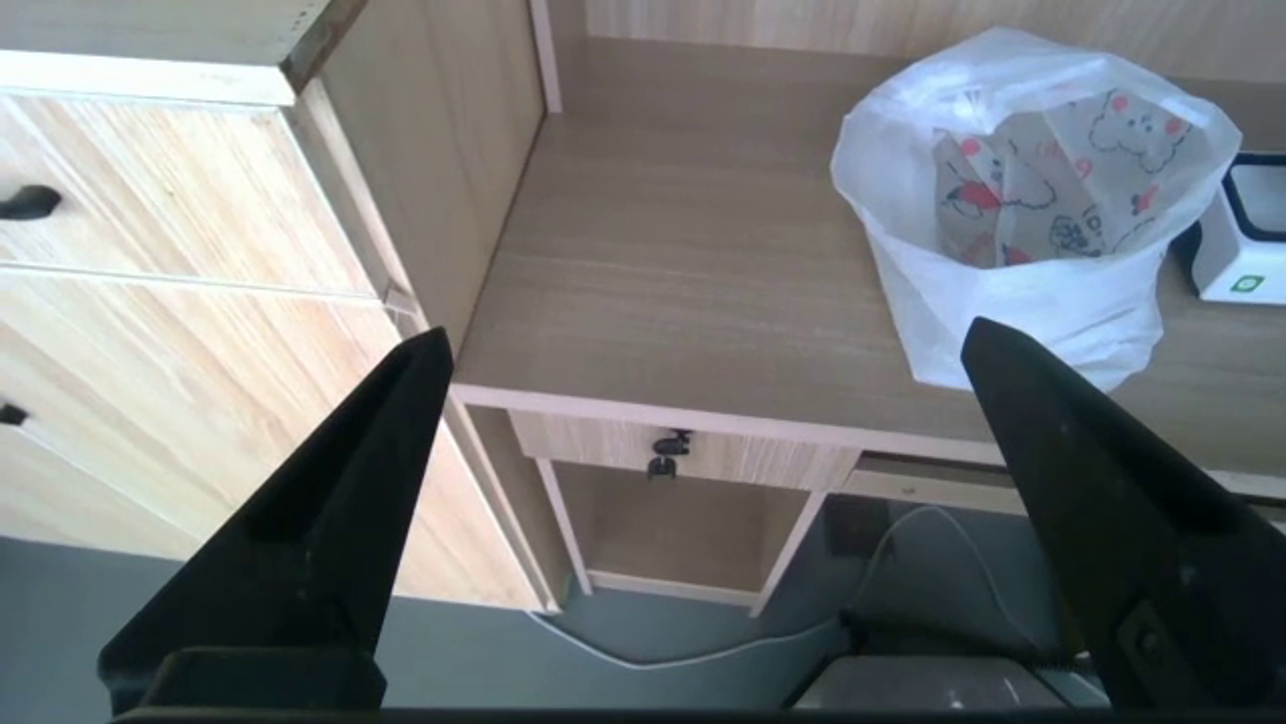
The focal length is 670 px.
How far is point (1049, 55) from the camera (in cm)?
55.4
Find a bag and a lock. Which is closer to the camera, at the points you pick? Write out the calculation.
Bag: pixel (1025, 202), depth ≈ 59.0 cm
Lock: pixel (664, 453), depth ≈ 52.0 cm
Depths: 52.0 < 59.0
Closer: lock
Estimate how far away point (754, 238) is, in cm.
57.3
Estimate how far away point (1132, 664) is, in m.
0.085
